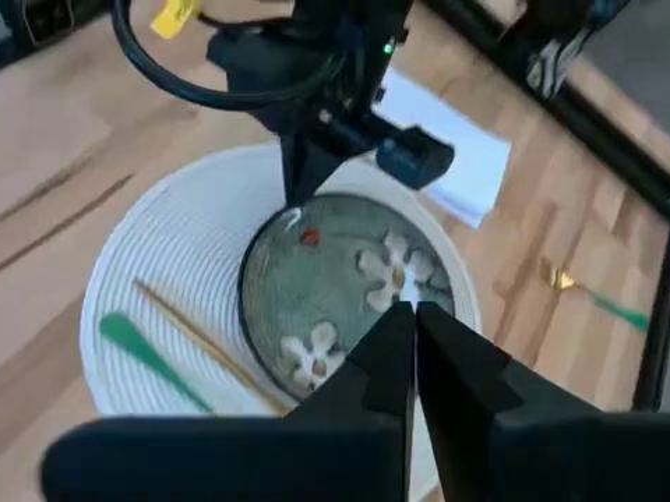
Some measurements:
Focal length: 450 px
Operator: please estimate depth for the surface at column 552, row 59
Answer in millimetres. Leave out the unit.
Robot: 621
Operator: please estimate depth for the surface at column 607, row 292
Answer in millimetres. Leave out the unit.
Robot: 571
Operator: please estimate depth for the surface at column 144, row 112
Answer in millimetres. Leave out the unit.
Robot: 442
Operator: please estimate depth for the surface at column 557, row 211
Answer in millimetres. Leave out the unit.
Robot: 593
